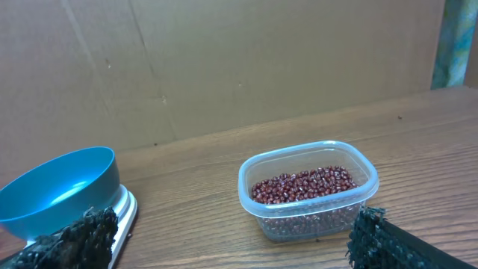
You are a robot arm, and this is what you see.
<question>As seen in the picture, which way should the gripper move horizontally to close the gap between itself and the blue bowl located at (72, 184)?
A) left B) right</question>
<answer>A</answer>
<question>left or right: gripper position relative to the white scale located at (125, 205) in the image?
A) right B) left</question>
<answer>A</answer>
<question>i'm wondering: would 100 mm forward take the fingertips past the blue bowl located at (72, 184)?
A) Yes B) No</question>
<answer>B</answer>
